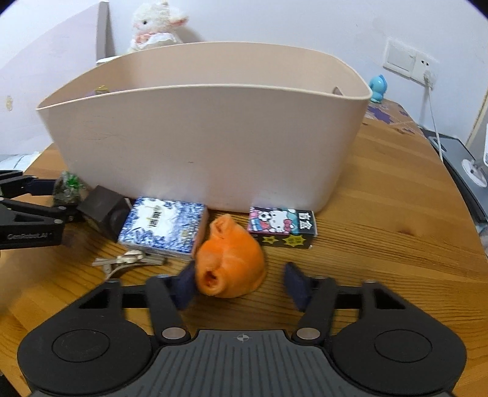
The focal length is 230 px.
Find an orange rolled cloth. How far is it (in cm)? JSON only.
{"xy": [230, 258], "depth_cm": 13.5}
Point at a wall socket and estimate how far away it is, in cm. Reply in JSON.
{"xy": [409, 63], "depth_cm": 36.3}
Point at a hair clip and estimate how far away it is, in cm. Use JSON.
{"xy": [128, 259], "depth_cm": 15.0}
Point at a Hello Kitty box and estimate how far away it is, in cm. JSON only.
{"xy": [281, 226], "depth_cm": 16.3}
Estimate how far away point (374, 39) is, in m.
0.358
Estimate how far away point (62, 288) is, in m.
0.144
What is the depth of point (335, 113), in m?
0.106
